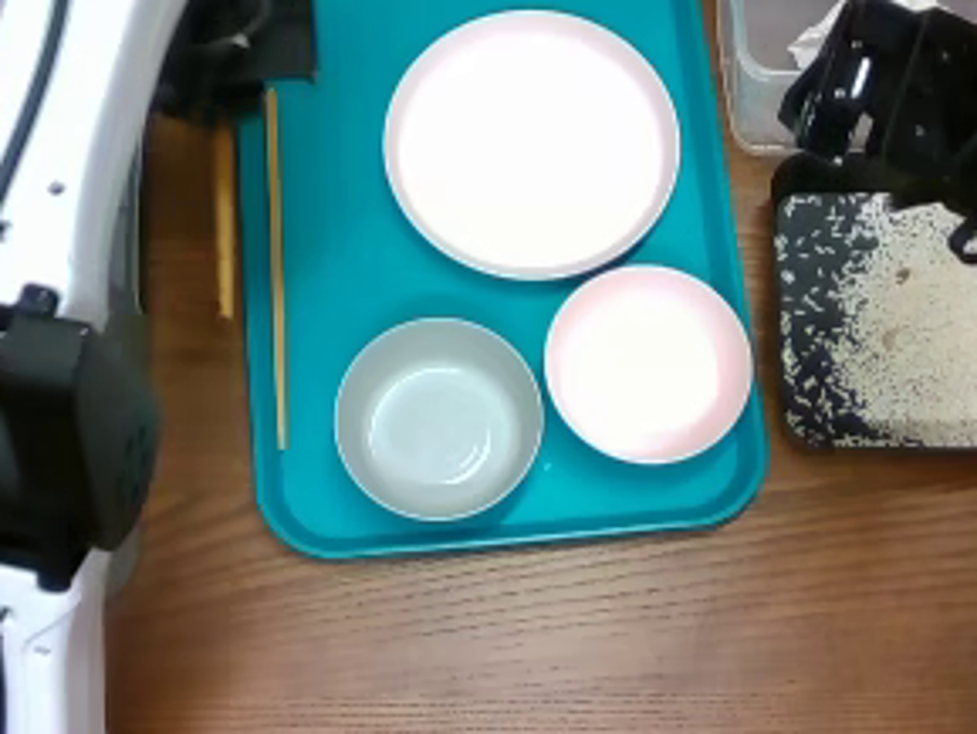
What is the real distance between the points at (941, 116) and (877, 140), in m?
0.028
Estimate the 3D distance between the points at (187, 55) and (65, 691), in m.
0.279
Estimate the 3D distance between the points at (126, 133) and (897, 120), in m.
0.297
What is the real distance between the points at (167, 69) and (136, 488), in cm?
21.8
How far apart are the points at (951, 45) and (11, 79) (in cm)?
36.1
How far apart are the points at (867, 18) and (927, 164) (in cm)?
6.5
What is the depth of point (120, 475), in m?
0.550
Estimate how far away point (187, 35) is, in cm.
68.0
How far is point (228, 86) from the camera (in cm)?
72.9
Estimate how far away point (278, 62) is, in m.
0.713
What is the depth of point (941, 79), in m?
0.613
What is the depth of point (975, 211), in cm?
62.6
